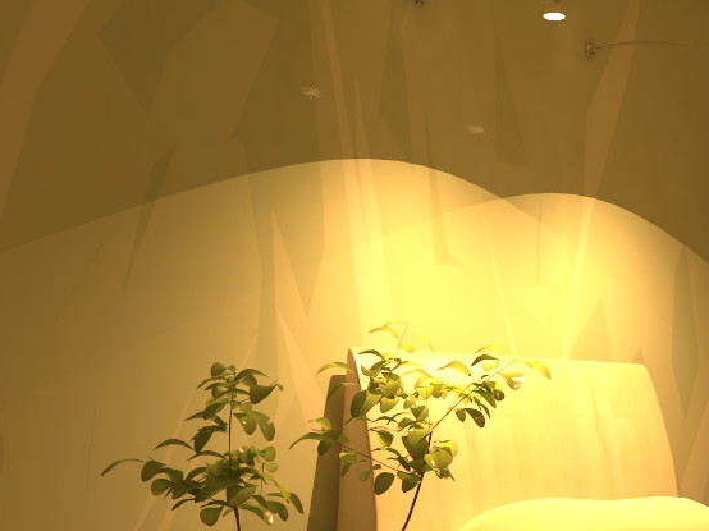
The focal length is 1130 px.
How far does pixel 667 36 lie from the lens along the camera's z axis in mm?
3434

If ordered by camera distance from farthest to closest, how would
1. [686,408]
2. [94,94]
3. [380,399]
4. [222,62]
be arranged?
[686,408] → [222,62] → [94,94] → [380,399]

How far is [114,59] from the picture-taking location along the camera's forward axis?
8.01 feet

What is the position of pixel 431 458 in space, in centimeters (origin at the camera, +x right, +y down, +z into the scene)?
(15, 38, 223)

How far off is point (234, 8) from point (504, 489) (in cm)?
130

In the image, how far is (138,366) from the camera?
2.44 metres

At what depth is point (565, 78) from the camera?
318cm

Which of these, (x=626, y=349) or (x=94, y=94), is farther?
(x=626, y=349)

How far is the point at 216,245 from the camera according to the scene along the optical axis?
2552mm

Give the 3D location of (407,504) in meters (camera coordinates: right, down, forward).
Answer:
(0.12, 0.54, 2.57)

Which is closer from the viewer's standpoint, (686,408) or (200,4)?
(200,4)

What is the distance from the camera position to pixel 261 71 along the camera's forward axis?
264 centimetres

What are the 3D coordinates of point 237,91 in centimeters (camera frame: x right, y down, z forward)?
(-26, -39, 260)

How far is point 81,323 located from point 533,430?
1.16 meters

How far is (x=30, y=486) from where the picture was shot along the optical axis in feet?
7.56

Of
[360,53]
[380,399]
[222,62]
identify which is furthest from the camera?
[360,53]

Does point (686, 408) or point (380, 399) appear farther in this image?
point (686, 408)

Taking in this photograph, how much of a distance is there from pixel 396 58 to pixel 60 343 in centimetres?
109

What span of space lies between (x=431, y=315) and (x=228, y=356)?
0.58 meters

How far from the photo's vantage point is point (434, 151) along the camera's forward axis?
290cm

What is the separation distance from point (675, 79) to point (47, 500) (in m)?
2.21

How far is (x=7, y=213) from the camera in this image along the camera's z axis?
2304 mm

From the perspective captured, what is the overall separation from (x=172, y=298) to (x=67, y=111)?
1.46 feet
